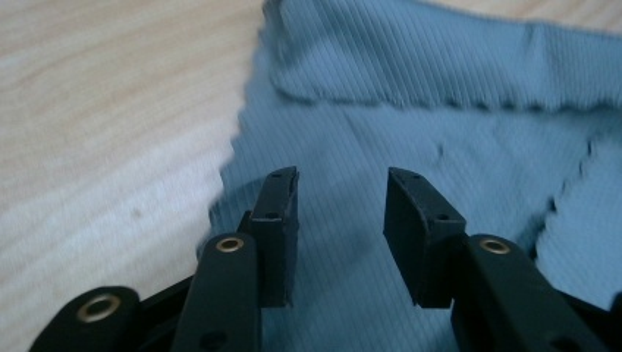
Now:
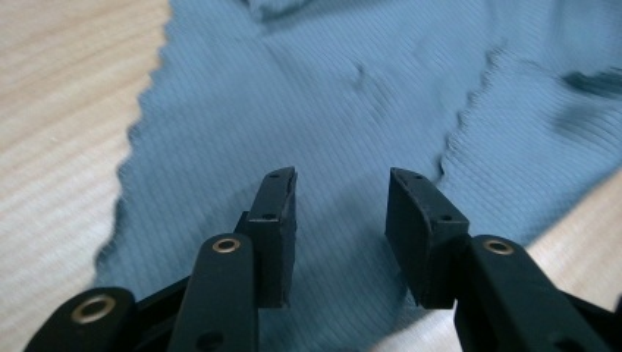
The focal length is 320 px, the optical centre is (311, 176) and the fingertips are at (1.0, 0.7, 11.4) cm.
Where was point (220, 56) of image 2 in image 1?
[300, 124]
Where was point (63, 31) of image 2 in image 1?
[143, 90]
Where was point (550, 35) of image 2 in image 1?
out of view
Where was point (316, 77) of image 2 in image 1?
[394, 153]
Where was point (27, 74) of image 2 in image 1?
[109, 137]
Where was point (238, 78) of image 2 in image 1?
[316, 149]
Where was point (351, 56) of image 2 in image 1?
[430, 131]
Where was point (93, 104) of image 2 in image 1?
[175, 173]
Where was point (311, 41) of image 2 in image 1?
[392, 118]
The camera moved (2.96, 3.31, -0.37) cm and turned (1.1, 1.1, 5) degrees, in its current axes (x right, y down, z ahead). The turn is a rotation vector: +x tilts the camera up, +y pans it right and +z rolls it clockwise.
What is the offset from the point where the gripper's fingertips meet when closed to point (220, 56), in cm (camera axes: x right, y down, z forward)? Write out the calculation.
Match in image 1: (300, 124)
Lens distortion: small
Without the rotation = (300, 124) rotated by (-1.1, -1.1, -5) degrees = (290, 132)
Parallax in y = 132 - 56 = 76 px
Pixels from centre = 132 - 176 = -44 px
Depth = (focal length · move down - pixels from centre · move ahead) / parallax = (320 · 3.31 - (-44) · (-0.37)) / 76 = (1059.2 - 16.28) / 76 = 1042.92 / 76 = 13.7 cm
Right of the camera = (x - centre x) · depth / focal length = (220 - 311) · 13.7 / 320 = -3.9 cm
Down from the camera = (y - centre y) · depth / focal length = (56 - 176) · 13.7 / 320 = -5.1 cm
From the fingertips = (right, down, depth) - fingertips = (-3.9, -5.1, 13.7) - (1.0, 0.7, 11.4) = (-4.9, -5.8, 2.3) cm
If I closed now, would that point be between the fingertips? no
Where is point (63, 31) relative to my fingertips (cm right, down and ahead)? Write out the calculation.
Match in image 1: (143, 90)
Lens distortion: small
Without the rotation = (143, 90) rotated by (-1.1, -1.1, -5) degrees = (129, 111)
Parallax in y = 111 - 31 = 80 px
Pixels from centre = 111 - 176 = -65 px
Depth = (focal length · move down - pixels from centre · move ahead) / parallax = (320 · 3.31 - (-65) · (-0.37)) / 80 = (1059.2 - 24.05) / 80 = 1035.15 / 80 = 12.9 cm
Right of the camera ≈ -10.1 cm
Down from the camera ≈ -6.0 cm
From the fingertips = (right, down, depth) - fingertips = (-10.1, -6.0, 12.9) - (1.0, 0.7, 11.4) = (-11.1, -6.7, 1.5) cm
If I closed now, would that point be between the fingertips? no
